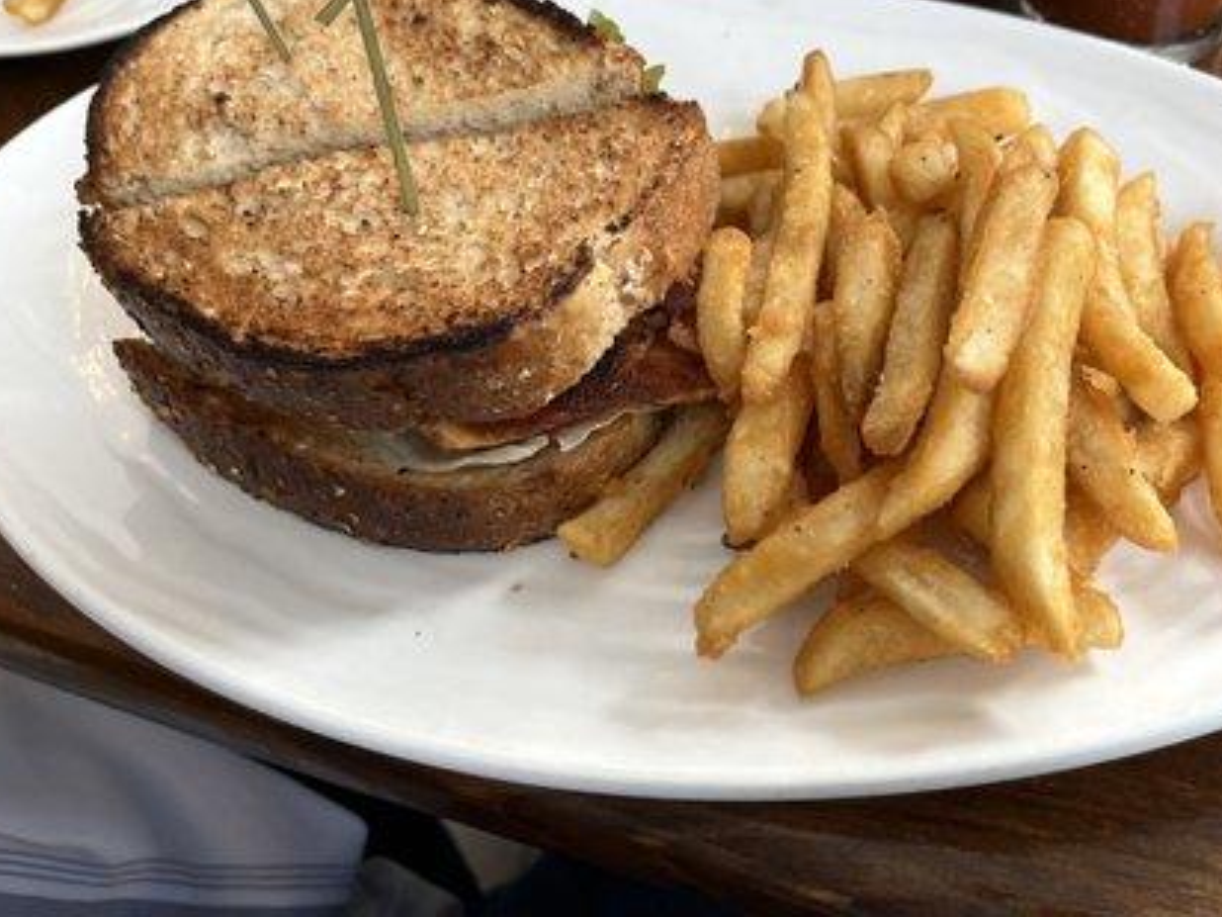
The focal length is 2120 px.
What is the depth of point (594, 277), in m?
0.474
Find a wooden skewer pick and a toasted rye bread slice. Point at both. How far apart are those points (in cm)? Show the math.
Wooden skewer pick: pixel (363, 4), depth ≈ 44.5 cm
Toasted rye bread slice: pixel (425, 277), depth ≈ 48.1 cm
Gap in the image plane ≈ 5.7 cm
Depth gap = 48.1 - 44.5 = 3.6 cm
Straight-line distance = √(gap in the image plane² + depth gap²) = √(5.7² + 3.6²) = 6.7 cm
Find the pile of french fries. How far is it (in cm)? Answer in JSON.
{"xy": [998, 375], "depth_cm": 42.6}
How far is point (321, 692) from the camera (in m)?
0.439
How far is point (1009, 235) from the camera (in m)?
0.444
